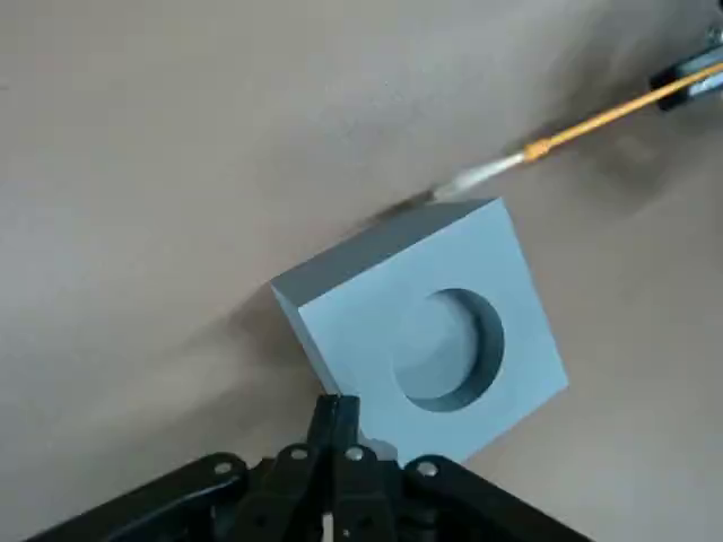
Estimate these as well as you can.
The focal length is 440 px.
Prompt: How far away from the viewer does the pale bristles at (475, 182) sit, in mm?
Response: Roughly 248 millimetres.

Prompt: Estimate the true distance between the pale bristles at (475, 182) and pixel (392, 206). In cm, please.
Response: Looks like 5.2 centimetres.

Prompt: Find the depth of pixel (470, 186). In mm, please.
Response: It's 247 millimetres away.

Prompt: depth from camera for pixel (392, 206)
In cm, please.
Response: It's 23.5 centimetres away.

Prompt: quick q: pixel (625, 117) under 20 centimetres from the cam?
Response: nope

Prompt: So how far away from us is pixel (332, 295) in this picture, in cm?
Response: Approximately 15.2 centimetres.

